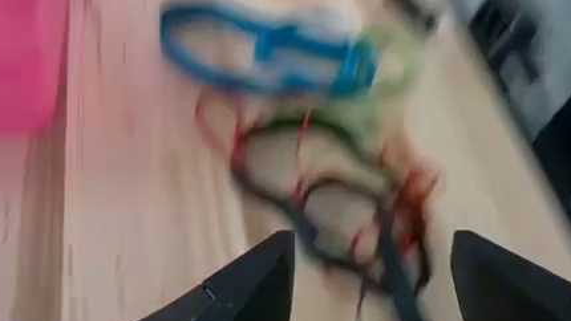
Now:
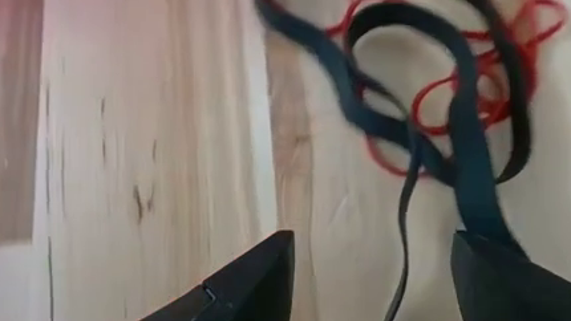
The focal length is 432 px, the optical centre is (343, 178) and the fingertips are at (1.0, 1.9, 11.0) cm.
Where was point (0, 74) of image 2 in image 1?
[27, 246]
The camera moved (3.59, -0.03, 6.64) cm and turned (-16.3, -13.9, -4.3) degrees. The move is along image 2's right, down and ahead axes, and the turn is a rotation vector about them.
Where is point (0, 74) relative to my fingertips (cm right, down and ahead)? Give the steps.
Match in image 1: (27, 246)
Lens distortion: small
Without the rotation = (27, 246) rotated by (16.3, 13.9, 4.3) degrees = (166, 104)
Parallax in x = 166 − 0 = 166 px
Pixels from centre = 166 − 343 = -177 px
Depth = (focal length × move right − pixels from centre × move ahead) ÷ parallax = (432 × 3.59 − (-177) × 6.64) ÷ 166 = (1550.88 − (-1175.28)) ÷ 166 = 2726.16 ÷ 166 = 16.4 cm
Right of the camera ≈ -13.2 cm
Down from the camera ≈ -4.0 cm
Offset = (right, down, depth) − fingertips = (-13.2, -4.0, 16.4) − (1.0, 1.9, 11.0) = (-14.2, -5.9, 5.4) cm
Between the fingers? no
